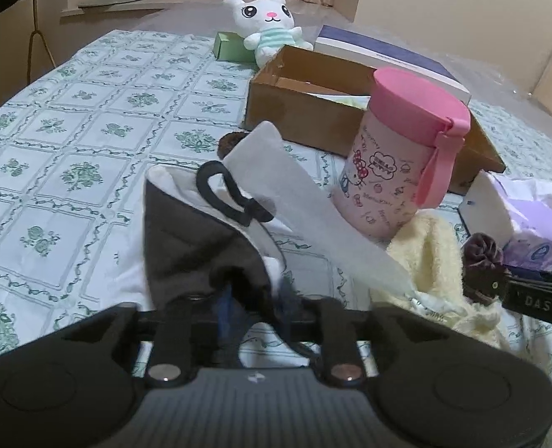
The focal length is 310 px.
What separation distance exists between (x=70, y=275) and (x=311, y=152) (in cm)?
28.0

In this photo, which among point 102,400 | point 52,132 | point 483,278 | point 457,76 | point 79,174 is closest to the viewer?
point 102,400

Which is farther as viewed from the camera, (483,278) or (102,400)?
(483,278)

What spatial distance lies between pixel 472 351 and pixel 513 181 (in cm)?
31.7

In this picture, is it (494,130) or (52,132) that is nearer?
(52,132)

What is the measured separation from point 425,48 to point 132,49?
1.230 metres

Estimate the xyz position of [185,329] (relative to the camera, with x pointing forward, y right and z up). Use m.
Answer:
(0.079, -0.024, -0.029)

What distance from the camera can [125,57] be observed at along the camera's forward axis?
1.577ft

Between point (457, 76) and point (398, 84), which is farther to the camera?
point (457, 76)

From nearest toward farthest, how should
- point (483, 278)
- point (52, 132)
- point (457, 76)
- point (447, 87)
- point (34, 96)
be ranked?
point (483, 278)
point (52, 132)
point (34, 96)
point (447, 87)
point (457, 76)

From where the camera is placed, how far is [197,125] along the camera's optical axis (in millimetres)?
352

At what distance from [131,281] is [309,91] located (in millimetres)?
410

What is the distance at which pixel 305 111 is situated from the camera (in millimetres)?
326

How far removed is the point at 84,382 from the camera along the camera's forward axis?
50 mm

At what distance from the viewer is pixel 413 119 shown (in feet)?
0.660

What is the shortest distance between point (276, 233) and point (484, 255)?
0.193 metres

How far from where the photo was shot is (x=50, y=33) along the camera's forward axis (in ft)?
3.430

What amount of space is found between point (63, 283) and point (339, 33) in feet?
2.459

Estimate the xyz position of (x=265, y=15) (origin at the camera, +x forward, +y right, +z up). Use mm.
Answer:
(462, -14, 370)

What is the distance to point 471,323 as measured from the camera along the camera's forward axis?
159 millimetres

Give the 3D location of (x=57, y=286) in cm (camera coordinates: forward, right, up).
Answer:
(18.3, -15.9, -4.8)

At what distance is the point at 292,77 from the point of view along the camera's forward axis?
1.624ft

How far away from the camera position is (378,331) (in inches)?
3.34
